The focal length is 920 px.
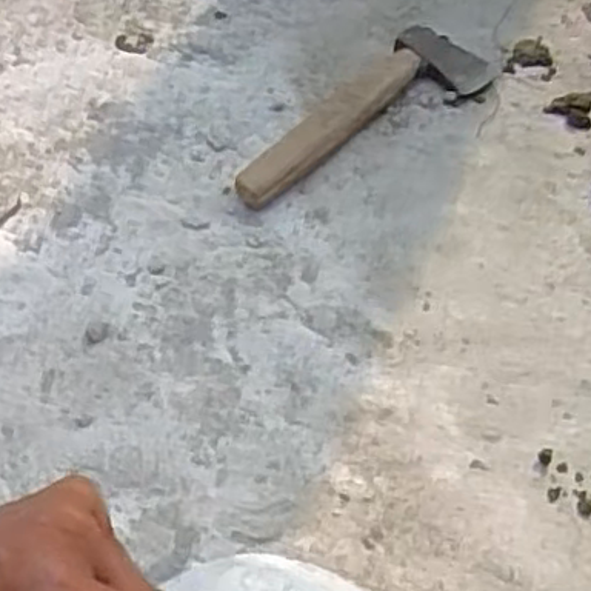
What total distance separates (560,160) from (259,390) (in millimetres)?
335

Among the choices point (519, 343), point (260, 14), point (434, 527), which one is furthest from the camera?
point (260, 14)

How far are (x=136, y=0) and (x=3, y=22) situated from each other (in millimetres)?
133

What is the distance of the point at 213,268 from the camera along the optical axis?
69.9 cm

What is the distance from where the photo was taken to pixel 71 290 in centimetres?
67.7

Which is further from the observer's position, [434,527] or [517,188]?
[517,188]

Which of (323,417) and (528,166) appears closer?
(323,417)

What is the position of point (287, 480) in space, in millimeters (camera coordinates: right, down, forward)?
(-6, 117, 590)

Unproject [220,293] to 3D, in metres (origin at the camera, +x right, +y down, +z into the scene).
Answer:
(-0.056, -0.002, 0.685)

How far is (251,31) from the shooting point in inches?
34.65

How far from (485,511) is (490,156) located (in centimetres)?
32.1

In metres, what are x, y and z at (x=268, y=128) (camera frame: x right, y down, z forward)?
(-0.024, -0.145, 0.793)

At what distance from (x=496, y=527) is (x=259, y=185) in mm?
312

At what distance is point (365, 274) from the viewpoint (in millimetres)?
702

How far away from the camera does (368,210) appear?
2.443 ft

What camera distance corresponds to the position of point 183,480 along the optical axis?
0.587 meters

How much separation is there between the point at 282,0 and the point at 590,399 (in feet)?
1.660

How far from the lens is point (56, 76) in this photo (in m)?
0.826

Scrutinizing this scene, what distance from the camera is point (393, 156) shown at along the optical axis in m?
0.783

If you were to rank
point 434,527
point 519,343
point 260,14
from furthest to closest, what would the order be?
point 260,14
point 519,343
point 434,527

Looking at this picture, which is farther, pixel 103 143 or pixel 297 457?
pixel 103 143

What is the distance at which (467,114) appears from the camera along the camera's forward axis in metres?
0.815

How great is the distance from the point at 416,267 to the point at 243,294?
0.436 feet
